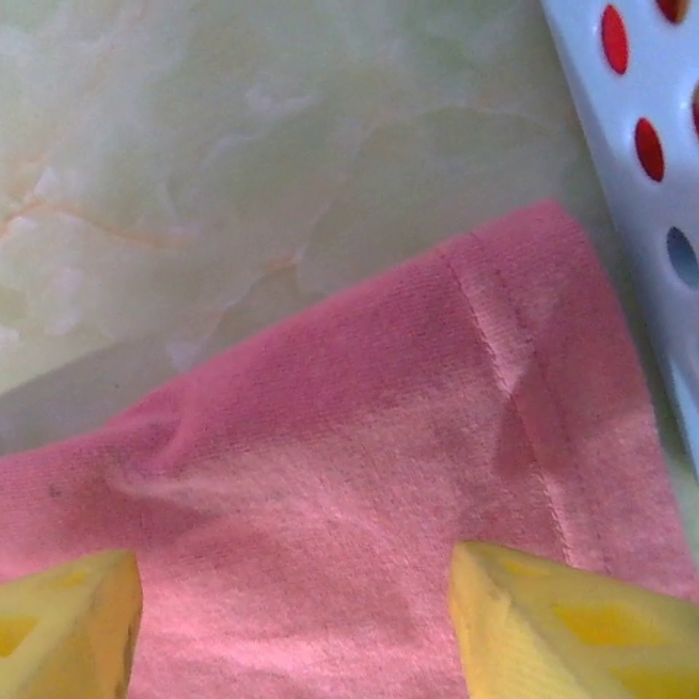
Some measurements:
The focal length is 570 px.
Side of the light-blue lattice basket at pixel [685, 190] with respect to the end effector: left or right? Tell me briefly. Should be right.
